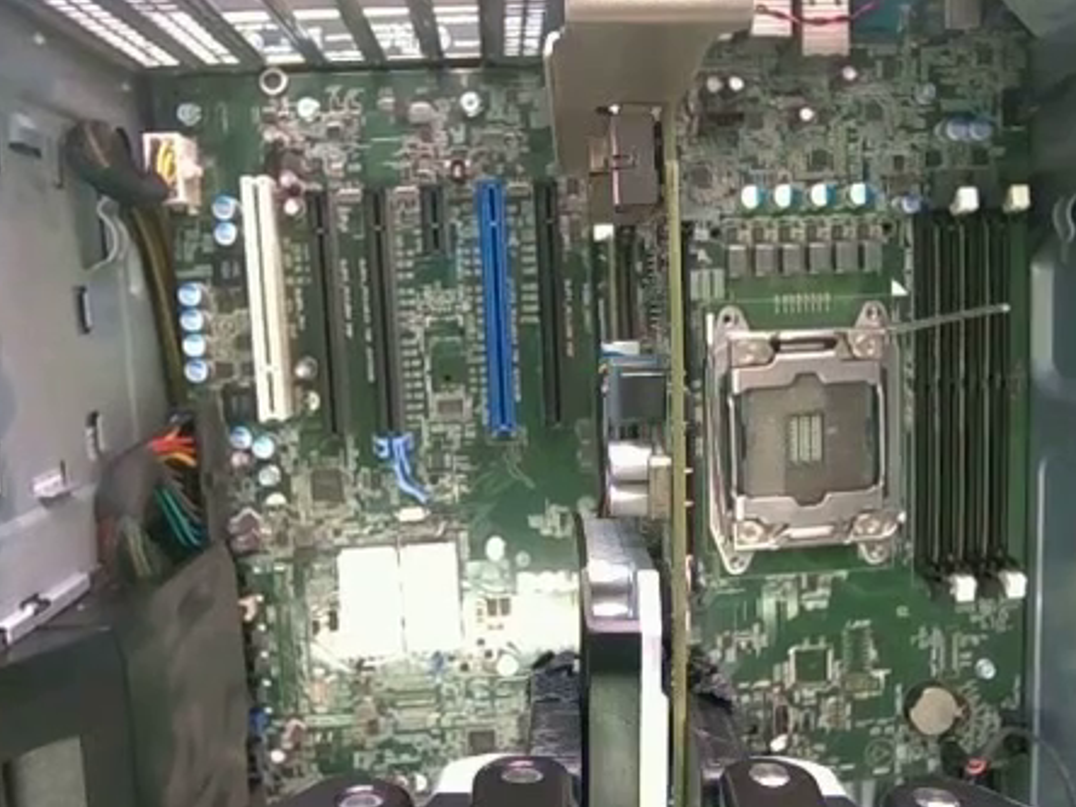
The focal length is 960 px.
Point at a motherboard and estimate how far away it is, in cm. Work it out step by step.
Pixel: (415, 323)
Endpoints: (224, 463), (1024, 374)
Span in the image = sqrt((1024 - 224)^2 + (463 - 374)^2) = 805 px
True span: about 30.6 cm
Distance = focal length * true span / span in the image = 960 * 30.6 / 805 = 36.5 cm
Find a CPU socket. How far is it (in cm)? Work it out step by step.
Pixel: (803, 398)
Endpoints: (797, 329), (808, 547)
Span in the image = sqrt((808 - 797)^2 + (547 - 329)^2) = 218 px
True span: about 8.5 cm
Distance = focal length * true span / span in the image = 960 * 8.5 / 218 = 37.4 cm
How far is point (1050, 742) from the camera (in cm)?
37.5
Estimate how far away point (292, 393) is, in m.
0.348
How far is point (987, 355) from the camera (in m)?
0.370
